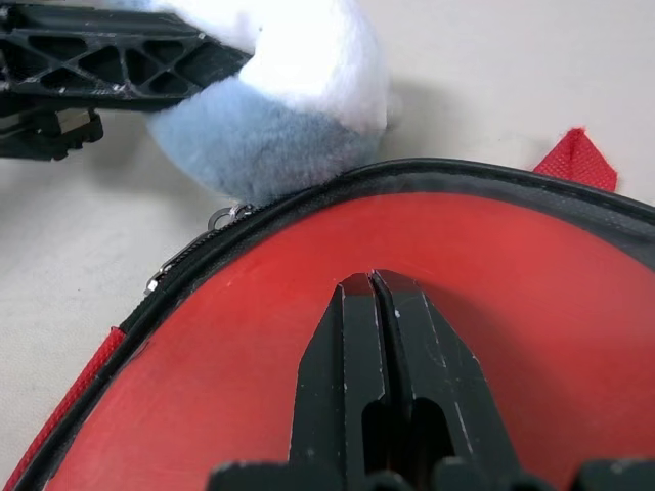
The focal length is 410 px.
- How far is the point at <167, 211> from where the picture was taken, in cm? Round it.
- 16 cm
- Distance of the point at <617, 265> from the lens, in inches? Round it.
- 4 in
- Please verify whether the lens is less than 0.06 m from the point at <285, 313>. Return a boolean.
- false
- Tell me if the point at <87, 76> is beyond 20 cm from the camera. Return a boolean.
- false
